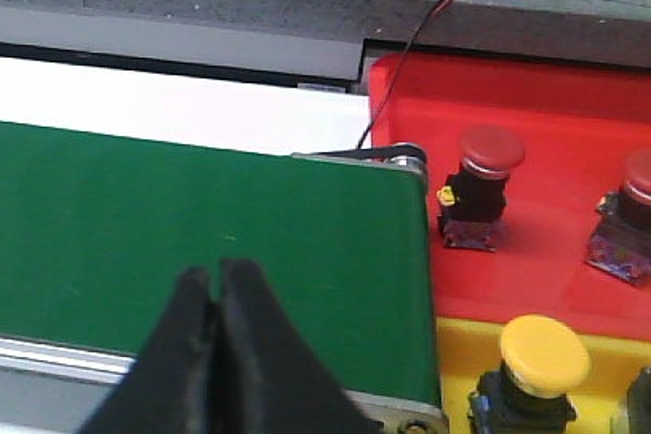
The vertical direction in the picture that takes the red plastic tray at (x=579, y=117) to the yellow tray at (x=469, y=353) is down.
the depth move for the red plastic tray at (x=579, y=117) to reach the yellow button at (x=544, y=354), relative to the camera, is closer
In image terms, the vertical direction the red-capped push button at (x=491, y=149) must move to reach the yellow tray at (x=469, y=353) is down.
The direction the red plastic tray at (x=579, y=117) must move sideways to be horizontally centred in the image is left.
